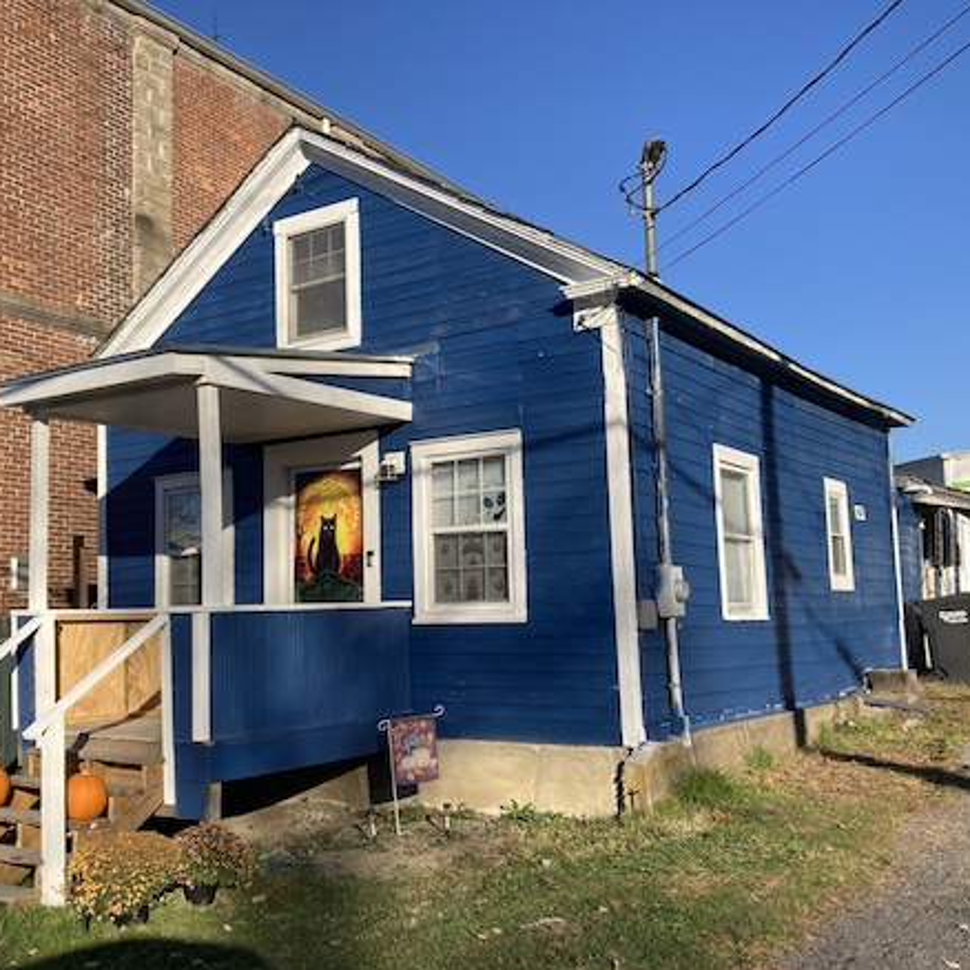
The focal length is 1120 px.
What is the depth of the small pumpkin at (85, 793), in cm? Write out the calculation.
Endpoints: (87, 771), (87, 822)
Actual span ≈ 34.8 cm
Span in the image = 822 - 771 = 51 px
Distance = focal length · actual span / span in the image = 1120 · 34.8 / 51 = 764.2 cm
